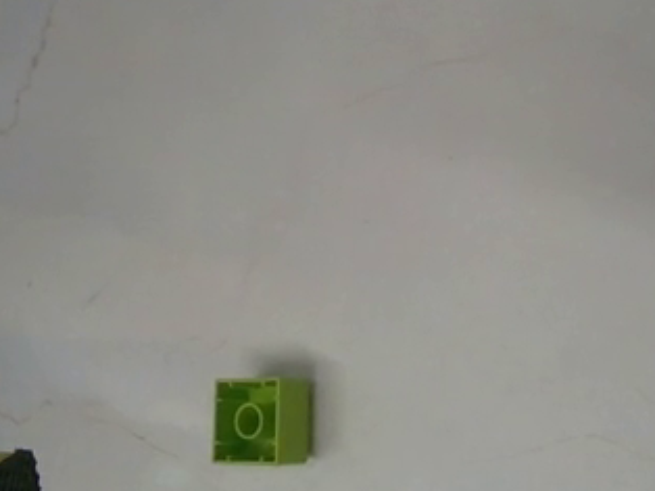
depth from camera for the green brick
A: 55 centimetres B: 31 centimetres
B: 31 centimetres
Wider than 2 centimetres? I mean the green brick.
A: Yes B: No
A: Yes
